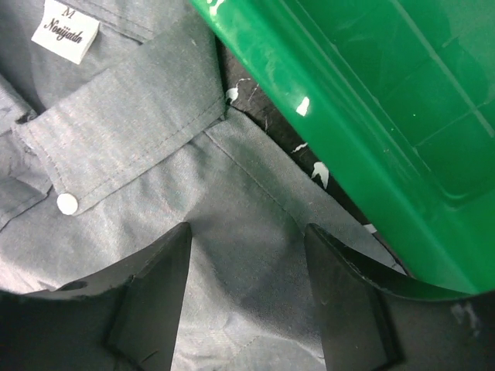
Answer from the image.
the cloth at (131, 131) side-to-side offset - 5.3 cm left
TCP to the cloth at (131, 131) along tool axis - 3.0 cm
